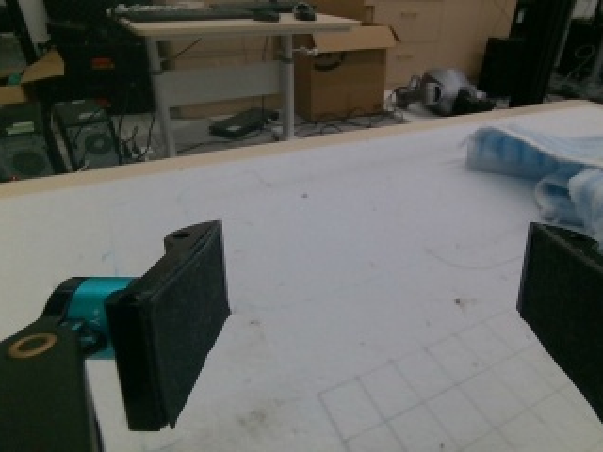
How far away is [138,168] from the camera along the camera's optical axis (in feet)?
1.300

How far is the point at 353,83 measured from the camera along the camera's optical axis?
2385mm

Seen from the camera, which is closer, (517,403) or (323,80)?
(517,403)

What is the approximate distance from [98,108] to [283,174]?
4.544 feet

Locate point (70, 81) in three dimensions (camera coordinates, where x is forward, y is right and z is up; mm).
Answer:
(2159, -1173, 737)

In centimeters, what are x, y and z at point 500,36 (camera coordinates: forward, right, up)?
(298.5, 151.7, 144.8)

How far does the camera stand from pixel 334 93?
2.367 meters

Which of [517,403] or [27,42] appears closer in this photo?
[517,403]

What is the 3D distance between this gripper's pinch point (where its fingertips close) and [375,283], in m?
0.135

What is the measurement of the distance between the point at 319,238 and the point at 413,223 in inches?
2.85

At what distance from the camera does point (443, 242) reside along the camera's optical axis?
27.5cm

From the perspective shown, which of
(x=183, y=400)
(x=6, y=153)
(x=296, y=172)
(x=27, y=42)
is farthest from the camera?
(x=27, y=42)

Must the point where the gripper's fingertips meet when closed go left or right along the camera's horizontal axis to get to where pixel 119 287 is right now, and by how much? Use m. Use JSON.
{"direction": "left", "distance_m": 0.054}

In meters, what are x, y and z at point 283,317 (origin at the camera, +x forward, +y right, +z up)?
(0.218, -0.009, -0.048)

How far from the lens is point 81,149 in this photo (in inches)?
57.41

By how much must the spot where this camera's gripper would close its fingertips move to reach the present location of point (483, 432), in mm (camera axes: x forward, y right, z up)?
(49, 55, -78)

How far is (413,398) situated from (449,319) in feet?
0.182

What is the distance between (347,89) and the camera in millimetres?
2389

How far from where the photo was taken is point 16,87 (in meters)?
1.892

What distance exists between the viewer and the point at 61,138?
1.457 metres

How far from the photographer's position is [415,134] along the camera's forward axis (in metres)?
0.459

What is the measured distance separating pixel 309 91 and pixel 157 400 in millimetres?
2392

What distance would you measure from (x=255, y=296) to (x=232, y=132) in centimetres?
204.4

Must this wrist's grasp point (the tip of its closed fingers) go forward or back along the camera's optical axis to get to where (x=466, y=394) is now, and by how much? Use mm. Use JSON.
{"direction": "forward", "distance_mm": 64}

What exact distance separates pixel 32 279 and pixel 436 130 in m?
0.409

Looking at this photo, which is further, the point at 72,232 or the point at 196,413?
the point at 72,232

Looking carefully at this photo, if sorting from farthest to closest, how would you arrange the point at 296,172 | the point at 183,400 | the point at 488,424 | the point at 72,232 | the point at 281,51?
the point at 281,51, the point at 296,172, the point at 72,232, the point at 488,424, the point at 183,400
